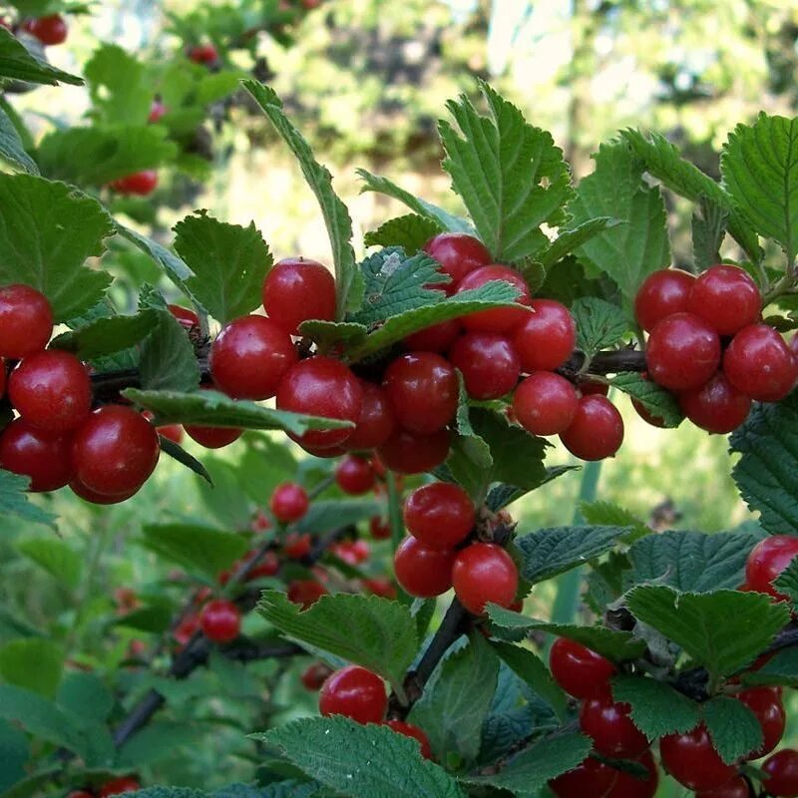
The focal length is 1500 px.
Which has the lower depth value, the red cherry located at 322,397 or the spot at pixel 794,316?
the red cherry located at 322,397
Work out how far the serrated leaf located at 323,198 is from the camera's viewpoint.
8 inches
how far is the spot at pixel 794,316 from the red cherry located at 322,397 in real life
4 inches
